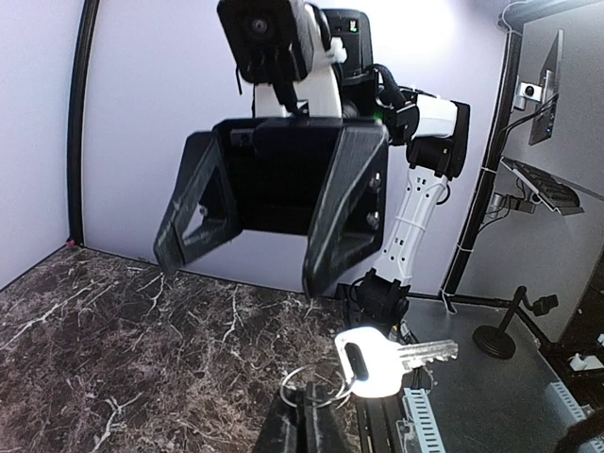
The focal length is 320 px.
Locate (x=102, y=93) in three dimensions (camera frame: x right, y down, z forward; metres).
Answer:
(-0.475, -0.331, 0.656)

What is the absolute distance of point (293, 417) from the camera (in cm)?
7.6

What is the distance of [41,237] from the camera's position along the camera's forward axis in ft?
2.064

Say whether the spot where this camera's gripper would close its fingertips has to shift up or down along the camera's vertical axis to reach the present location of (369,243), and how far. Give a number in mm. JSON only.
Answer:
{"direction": "up", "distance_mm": 47}

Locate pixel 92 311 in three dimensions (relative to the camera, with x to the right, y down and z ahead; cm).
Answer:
(-37.4, 15.5, 50.8)

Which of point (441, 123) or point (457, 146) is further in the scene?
point (457, 146)

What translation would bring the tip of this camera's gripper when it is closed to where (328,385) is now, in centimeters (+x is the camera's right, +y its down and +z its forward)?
(5.2, 19.4, 37.7)

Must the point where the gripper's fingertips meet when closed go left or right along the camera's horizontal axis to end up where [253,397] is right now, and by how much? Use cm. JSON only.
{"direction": "left", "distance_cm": 6.2}

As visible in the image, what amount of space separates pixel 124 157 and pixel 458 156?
72.4 cm

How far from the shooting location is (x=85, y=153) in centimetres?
71.0

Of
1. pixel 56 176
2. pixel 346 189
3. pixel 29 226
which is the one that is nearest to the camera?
pixel 346 189

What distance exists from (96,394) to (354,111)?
470 millimetres

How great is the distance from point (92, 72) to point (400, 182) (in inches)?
31.56

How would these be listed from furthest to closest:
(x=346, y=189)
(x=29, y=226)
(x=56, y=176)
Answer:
(x=56, y=176) > (x=29, y=226) > (x=346, y=189)

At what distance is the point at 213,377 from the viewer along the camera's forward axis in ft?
1.462

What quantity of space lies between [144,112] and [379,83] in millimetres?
611

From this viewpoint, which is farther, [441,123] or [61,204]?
[61,204]

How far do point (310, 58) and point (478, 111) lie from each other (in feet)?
2.189

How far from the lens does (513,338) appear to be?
0.642 m

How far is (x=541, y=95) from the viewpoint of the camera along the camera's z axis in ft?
1.798

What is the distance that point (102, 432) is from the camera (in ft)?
0.986

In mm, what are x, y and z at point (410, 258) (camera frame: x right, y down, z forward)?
(184, 48, 494)

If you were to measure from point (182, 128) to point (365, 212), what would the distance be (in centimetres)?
63.5

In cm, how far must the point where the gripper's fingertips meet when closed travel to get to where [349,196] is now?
7.6

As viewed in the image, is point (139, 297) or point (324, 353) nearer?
point (324, 353)

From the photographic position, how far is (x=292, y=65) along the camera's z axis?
0.136m

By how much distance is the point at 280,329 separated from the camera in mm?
585
